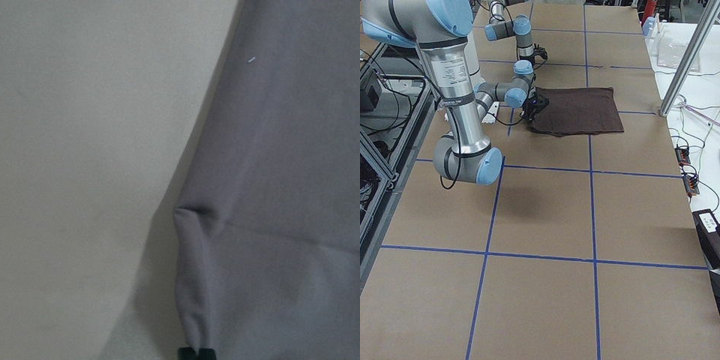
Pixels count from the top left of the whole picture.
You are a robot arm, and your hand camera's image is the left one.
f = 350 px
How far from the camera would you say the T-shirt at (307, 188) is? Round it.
Looks like 21 cm.
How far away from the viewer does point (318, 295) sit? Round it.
Point (318, 295) sits about 20 cm away.
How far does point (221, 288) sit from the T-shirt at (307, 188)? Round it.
They're about 8 cm apart.
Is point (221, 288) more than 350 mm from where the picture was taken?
Nope.
